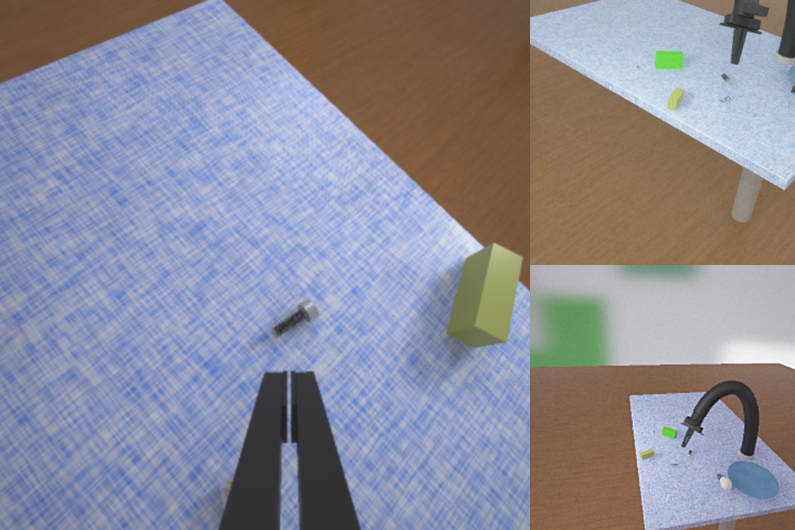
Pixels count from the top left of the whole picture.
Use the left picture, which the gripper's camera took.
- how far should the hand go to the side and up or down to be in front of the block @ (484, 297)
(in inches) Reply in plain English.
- 5.4 inches to the right and 0.1 inches up, roughly.
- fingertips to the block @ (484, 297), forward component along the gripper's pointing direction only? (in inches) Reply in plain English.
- Estimated 4.2 inches.
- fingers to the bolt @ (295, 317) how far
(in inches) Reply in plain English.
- approx 3.8 inches
